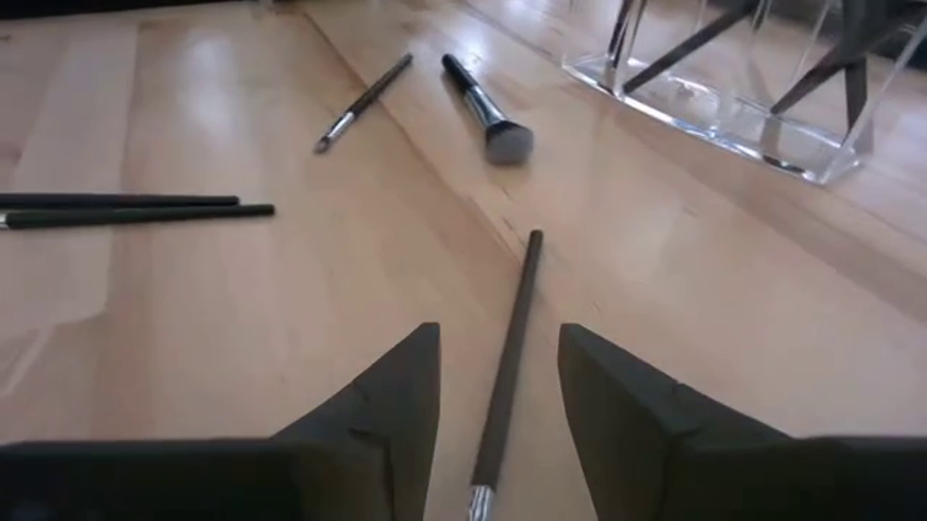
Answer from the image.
Which side of the thin dark-handled brush at pixel column 490, row 455 is the long handle at pixel column 34, row 219 on, left or right?
=> left
Suppose a calibration error shifted a marker from the long handle at pixel column 34, row 219 to the thin dark-handled brush at pixel column 490, row 455. In which direction is the shift, right or left?
=> right
If the gripper always grabs whichever remaining object is closest to the camera, would it grab the long handle at pixel column 34, row 219 later than the thin dark-handled brush at pixel column 490, row 455?
=> yes
Plotting raw top-origin pixel (x, y) centers on a standard y-up chart, which point sits nearer the chart's bottom, the long handle at pixel column 34, row 219 or the thin dark-handled brush at pixel column 490, row 455?
=> the long handle
Would a student be correct in claiming the camera is closer to the long handle at pixel column 34, row 219 than to the thin dark-handled brush at pixel column 490, row 455?
=> no
